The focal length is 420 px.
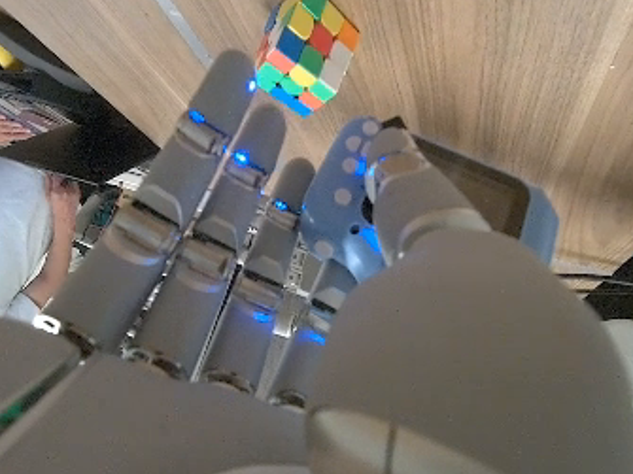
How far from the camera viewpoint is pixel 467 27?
0.306m

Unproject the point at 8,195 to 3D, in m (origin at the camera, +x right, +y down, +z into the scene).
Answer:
(-0.844, -0.102, 1.132)

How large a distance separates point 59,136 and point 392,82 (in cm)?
72.5

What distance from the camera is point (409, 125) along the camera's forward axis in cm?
43.2

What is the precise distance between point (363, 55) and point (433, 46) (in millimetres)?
60

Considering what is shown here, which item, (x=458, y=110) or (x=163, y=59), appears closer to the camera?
(x=458, y=110)

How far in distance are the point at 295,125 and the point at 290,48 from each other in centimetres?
20.2

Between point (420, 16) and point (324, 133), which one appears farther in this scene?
point (324, 133)

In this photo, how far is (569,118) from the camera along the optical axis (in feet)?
1.144

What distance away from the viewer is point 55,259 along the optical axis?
1.238 metres

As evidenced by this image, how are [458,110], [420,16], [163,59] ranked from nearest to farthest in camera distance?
[420,16], [458,110], [163,59]

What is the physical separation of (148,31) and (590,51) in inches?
15.22

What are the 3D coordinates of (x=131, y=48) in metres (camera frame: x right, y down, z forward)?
(-0.207, -0.192, 0.480)

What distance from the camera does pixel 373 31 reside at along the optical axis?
1.108ft

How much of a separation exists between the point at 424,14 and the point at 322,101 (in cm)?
8.9

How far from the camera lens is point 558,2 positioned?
27.0cm

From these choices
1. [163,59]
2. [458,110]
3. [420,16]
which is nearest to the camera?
[420,16]

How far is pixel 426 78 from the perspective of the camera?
36.5 cm

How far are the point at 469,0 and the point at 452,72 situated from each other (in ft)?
0.213

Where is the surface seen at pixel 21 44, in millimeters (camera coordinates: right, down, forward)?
(-442, -264, 641)

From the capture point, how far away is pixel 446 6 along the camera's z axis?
0.977ft

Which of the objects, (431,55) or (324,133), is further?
(324,133)

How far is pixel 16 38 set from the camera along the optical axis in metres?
0.639
